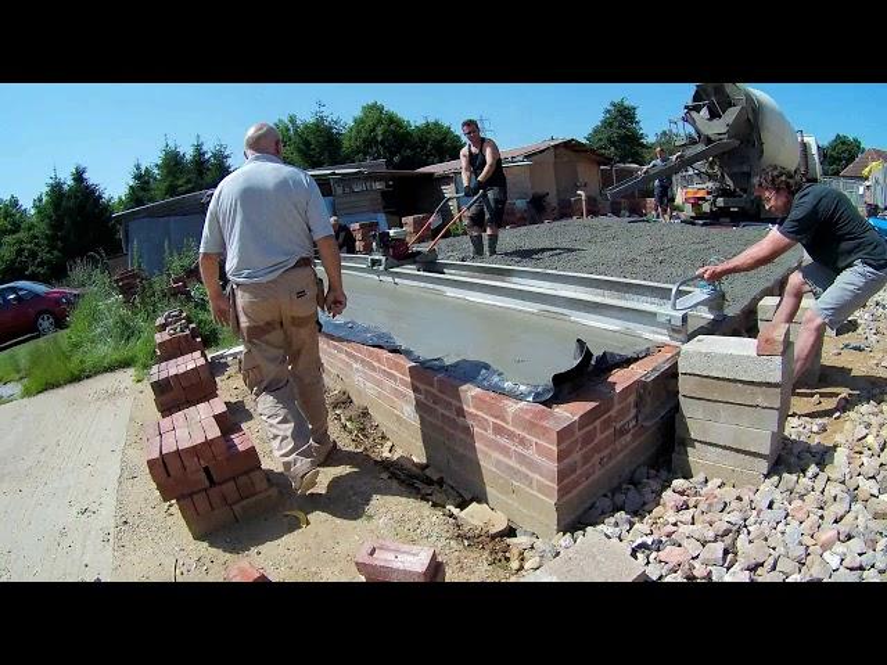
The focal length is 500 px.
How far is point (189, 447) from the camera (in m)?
2.510
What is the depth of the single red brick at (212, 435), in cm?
254.9
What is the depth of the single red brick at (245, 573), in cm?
198.2
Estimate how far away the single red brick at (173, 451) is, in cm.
248.4
